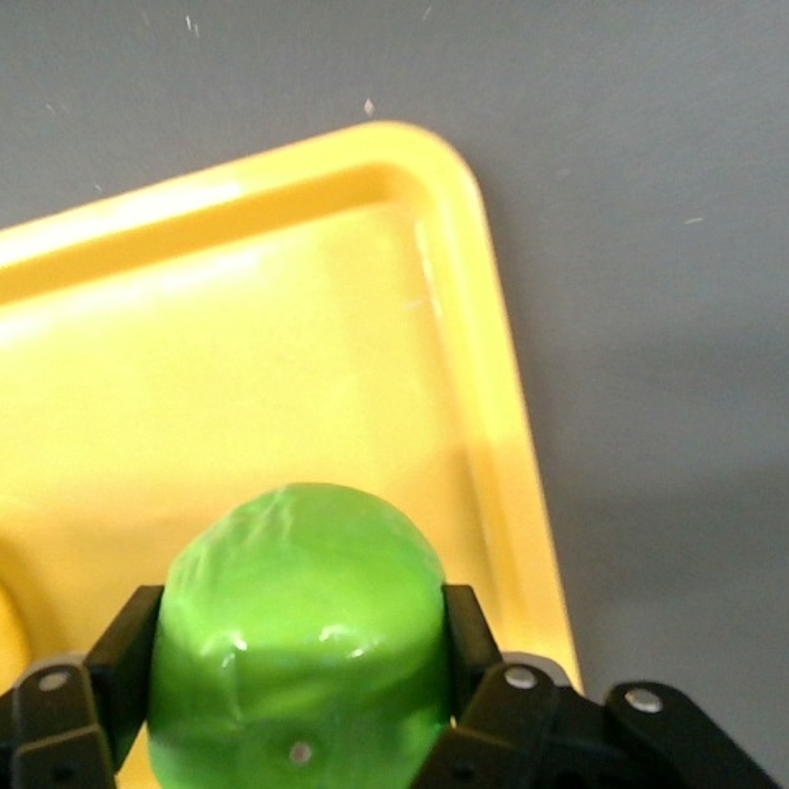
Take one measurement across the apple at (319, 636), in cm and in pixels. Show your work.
Actual span ~ 6.1 cm
Endpoints: (155, 636), (446, 636)
Span in the image = 446 - 155 = 291 px
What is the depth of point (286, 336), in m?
0.26
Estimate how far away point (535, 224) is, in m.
0.24
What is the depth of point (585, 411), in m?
0.25
